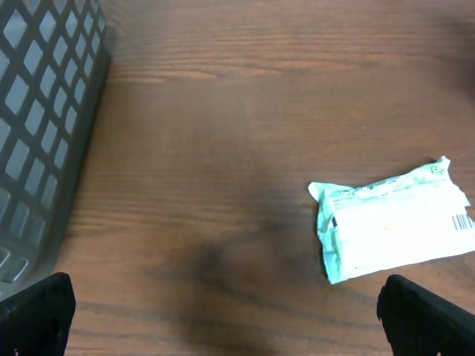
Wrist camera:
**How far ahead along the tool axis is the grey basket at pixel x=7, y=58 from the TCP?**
14.1 centimeters

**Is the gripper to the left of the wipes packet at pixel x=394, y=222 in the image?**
yes

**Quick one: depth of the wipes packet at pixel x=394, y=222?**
23.9 centimeters

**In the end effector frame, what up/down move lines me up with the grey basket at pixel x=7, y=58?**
up by 5.2 centimeters

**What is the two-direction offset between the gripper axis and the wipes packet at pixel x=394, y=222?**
right by 12.7 centimeters / down by 6.3 centimeters

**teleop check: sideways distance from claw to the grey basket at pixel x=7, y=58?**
left by 13.5 centimeters

